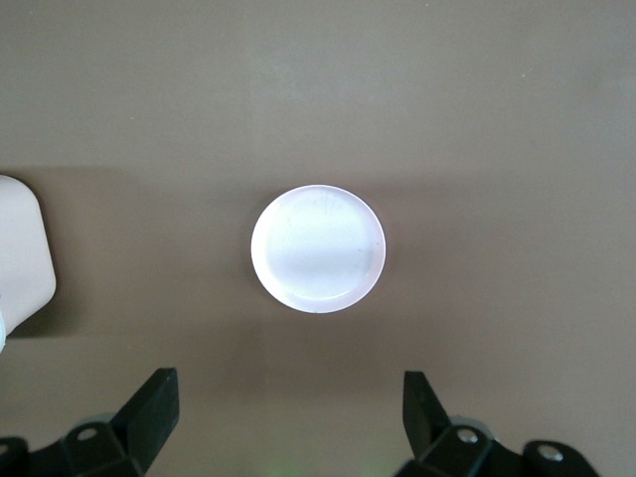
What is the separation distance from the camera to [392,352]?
58.9 cm

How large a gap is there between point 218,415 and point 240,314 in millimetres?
190

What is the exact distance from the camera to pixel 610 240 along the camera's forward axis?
0.535 meters

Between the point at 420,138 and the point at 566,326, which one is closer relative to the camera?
the point at 420,138

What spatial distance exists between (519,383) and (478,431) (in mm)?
587

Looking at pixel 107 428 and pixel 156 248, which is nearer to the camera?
pixel 107 428

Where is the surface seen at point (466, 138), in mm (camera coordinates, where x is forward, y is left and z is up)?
(502, -191, 133)

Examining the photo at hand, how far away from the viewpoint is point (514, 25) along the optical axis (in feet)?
1.526

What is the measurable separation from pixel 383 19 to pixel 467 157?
0.204 metres

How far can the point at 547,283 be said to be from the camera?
0.554 m

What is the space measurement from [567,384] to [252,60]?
0.666 metres

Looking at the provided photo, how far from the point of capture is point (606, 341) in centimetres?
57.7

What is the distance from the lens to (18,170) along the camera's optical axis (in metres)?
0.524

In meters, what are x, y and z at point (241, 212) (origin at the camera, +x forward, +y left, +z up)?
(0.535, 0.109, 0.039)

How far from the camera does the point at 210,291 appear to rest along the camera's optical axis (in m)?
0.569

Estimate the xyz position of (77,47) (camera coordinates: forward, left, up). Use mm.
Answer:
(481, 308, 244)

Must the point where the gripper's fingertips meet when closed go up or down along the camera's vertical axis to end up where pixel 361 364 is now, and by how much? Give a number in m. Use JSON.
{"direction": "down", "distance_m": 0.133}

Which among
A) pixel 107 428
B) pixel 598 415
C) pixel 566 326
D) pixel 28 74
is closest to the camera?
pixel 107 428

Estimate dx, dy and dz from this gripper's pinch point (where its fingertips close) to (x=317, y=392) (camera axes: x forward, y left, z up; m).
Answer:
(0.447, -0.006, -0.182)

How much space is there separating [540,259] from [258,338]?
428mm

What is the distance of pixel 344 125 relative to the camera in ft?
1.644

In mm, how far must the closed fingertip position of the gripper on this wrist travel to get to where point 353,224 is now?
385

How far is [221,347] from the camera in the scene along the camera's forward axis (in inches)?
23.35

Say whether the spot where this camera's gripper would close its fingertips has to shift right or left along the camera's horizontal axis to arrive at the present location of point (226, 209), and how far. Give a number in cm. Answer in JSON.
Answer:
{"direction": "left", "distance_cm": 12.1}

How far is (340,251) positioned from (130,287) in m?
0.316

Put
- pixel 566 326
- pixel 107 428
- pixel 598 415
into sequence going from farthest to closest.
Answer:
pixel 598 415 → pixel 566 326 → pixel 107 428

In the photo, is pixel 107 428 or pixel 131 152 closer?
pixel 107 428
